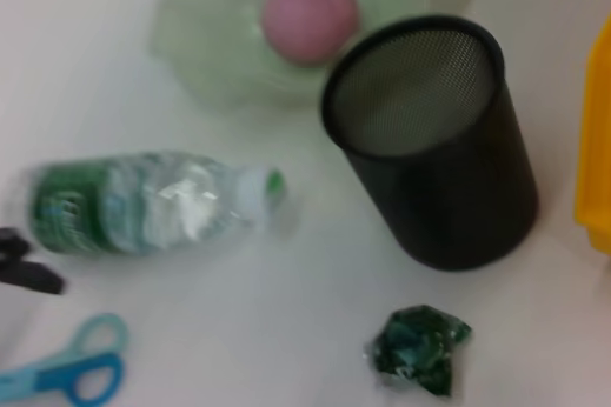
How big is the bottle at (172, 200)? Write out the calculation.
Physical size ≈ 16.2 cm
Edge pixels: (25, 216), (285, 188)
Size in the image = sqrt((285 - 25)^2 + (216 - 188)^2) = 262 px
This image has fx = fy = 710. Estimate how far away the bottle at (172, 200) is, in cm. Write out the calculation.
Distance = focal length * physical size / size in the image = 710 * 16.2 / 262 = 43.9 cm
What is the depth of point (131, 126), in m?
0.54
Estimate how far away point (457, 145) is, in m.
0.28
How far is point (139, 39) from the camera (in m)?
0.62
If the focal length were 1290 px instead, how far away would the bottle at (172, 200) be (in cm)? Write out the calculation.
Distance = focal length * physical size / size in the image = 1290 * 16.2 / 262 = 79.8 cm
